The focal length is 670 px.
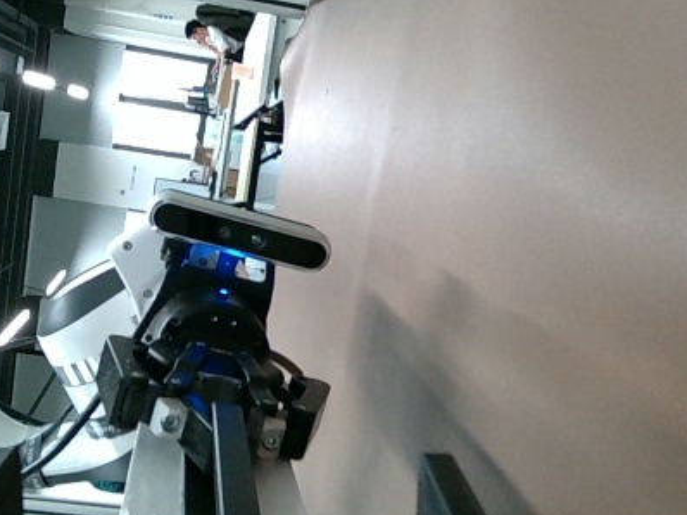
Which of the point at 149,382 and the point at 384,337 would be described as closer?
the point at 149,382

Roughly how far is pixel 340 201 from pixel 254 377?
1.768 feet

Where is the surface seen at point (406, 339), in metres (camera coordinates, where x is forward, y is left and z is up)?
(0.553, -0.049, -0.065)

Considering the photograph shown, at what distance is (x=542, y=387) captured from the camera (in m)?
0.352

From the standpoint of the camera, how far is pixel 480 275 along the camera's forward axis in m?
0.437

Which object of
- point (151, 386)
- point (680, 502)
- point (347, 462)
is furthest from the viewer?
point (347, 462)

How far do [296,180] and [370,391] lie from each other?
2.085 feet

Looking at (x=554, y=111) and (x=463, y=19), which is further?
(x=463, y=19)

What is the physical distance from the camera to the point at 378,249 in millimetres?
659

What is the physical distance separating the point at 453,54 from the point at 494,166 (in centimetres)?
13.6

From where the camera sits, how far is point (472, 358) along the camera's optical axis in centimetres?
43.4

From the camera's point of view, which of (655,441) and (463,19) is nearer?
(655,441)

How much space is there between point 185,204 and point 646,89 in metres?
0.233

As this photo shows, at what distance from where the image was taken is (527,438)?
360 mm

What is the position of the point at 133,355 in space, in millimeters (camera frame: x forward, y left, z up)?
(335, 107, -50)

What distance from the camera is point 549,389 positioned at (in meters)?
0.346

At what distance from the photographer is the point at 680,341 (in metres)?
0.265

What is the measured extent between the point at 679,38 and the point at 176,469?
10.76 inches

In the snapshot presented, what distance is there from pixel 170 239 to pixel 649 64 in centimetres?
25.5

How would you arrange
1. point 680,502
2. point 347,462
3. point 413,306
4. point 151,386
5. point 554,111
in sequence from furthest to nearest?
point 347,462 → point 413,306 → point 554,111 → point 151,386 → point 680,502

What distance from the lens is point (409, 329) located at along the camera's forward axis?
1.793 ft

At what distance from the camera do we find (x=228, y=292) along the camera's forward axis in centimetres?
37.1

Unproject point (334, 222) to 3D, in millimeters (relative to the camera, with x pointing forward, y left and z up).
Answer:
(861, 14, 46)
